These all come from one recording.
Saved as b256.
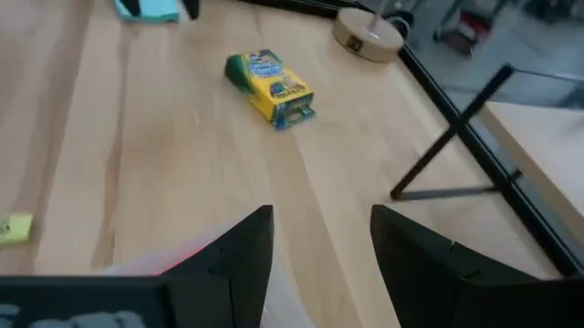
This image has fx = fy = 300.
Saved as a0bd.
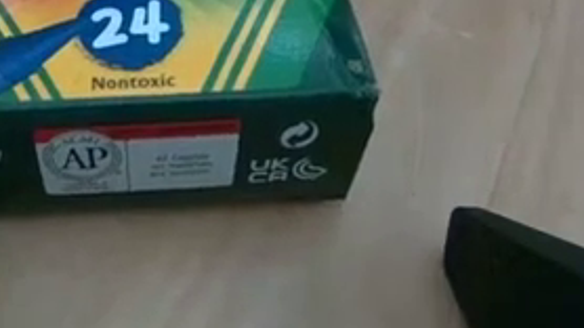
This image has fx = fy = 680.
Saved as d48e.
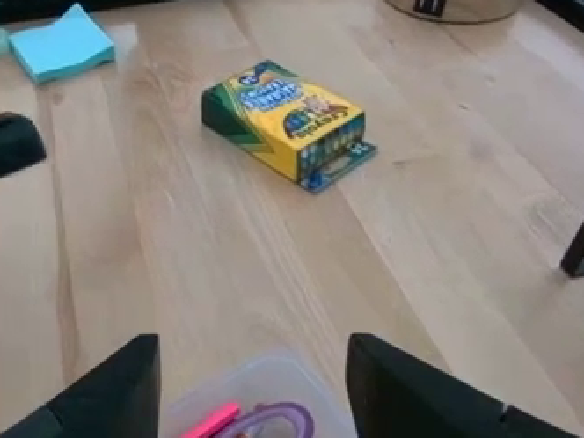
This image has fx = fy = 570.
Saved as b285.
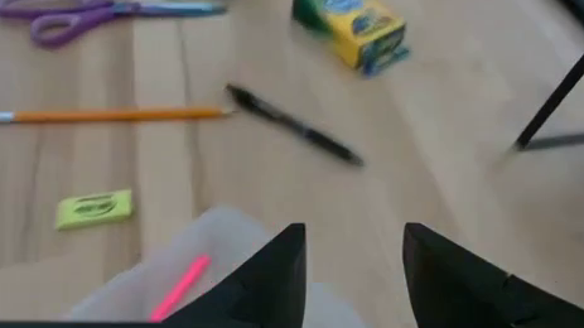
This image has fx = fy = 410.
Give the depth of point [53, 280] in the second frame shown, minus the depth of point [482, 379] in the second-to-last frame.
-19.9 cm
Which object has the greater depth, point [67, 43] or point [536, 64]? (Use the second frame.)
point [536, 64]
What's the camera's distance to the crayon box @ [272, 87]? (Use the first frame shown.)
about 36.2 cm
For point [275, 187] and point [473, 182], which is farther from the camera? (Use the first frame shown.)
point [473, 182]
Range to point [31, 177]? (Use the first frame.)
about 23.6 cm
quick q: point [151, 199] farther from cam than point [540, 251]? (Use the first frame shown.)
nope
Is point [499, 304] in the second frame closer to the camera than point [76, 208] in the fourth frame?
yep
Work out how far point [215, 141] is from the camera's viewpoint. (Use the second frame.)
about 10.0 cm
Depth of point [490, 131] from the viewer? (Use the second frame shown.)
about 13.7 cm
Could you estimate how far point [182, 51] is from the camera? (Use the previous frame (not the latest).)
about 52.2 cm
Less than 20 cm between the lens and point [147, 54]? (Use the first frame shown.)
nope
